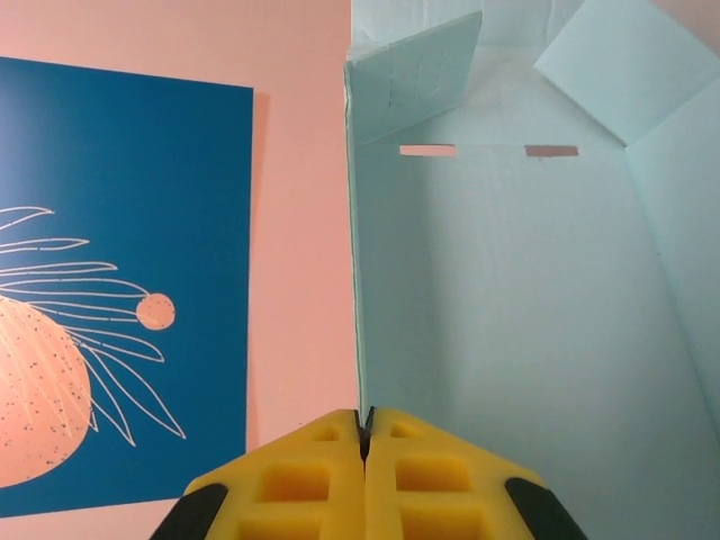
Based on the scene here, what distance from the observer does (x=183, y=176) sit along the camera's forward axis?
436 mm

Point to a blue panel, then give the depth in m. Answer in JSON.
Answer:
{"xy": [134, 282], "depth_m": 0.428}

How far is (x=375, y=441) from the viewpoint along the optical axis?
0.08 metres

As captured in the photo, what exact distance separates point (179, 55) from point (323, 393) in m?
0.37

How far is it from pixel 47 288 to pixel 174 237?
0.12m

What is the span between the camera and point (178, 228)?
0.44 meters

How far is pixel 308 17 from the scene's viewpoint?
0.46 metres

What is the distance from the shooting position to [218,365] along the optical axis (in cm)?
45.0

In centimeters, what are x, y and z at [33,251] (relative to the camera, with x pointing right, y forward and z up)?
(-30.3, 40.5, 1.7)

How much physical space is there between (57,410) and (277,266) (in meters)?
0.25

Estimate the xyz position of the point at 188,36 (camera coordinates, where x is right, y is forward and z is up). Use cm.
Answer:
(-17.0, 43.2, 23.0)

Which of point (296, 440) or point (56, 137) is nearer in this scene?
point (296, 440)

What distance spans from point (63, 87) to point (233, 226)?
0.20 metres

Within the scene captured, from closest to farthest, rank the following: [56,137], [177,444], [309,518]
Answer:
[309,518] → [56,137] → [177,444]

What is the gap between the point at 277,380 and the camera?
1.525ft

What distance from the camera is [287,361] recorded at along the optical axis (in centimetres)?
46.7

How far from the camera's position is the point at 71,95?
409 millimetres
